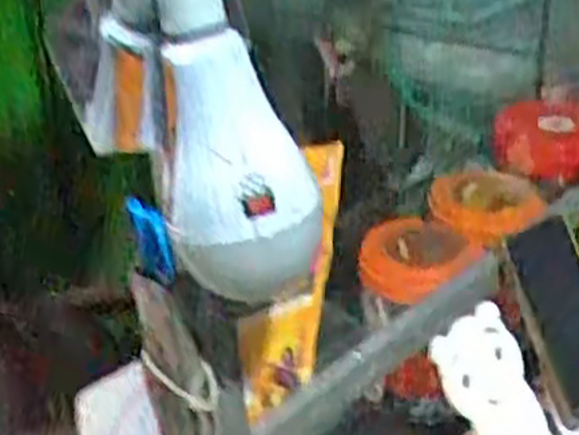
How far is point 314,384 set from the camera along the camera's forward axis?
0.678 metres

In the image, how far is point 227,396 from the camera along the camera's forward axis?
23.80 inches

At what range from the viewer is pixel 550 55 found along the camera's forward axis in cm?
122.4

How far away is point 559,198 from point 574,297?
0.117 metres

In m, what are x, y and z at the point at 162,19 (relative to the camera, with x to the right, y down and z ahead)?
(-0.061, -0.095, 0.474)

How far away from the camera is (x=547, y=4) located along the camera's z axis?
1153 mm

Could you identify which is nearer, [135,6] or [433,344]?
[135,6]

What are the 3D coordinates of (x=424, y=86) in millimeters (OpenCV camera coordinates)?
(162, -157, 1172)

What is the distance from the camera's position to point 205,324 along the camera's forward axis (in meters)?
0.564

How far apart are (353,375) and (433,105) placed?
1.933ft

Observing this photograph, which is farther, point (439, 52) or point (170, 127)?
point (439, 52)

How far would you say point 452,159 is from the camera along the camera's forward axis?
1.352 meters

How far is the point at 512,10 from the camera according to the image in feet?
3.813

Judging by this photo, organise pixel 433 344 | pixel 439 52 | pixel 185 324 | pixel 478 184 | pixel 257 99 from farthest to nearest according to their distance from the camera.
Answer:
pixel 439 52 > pixel 478 184 > pixel 433 344 > pixel 185 324 > pixel 257 99

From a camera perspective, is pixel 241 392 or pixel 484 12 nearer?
pixel 241 392

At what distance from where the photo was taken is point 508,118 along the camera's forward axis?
3.213ft

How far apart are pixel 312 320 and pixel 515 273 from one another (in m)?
0.245

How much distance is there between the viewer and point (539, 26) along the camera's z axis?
1.134m

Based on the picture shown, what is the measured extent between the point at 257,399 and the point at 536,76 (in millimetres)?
814

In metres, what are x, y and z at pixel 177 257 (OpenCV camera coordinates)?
(-0.058, 0.021, 0.507)

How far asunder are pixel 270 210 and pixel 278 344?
0.206m

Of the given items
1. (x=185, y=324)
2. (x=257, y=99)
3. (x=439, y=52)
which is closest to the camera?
(x=257, y=99)

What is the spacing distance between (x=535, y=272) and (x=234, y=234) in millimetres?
440
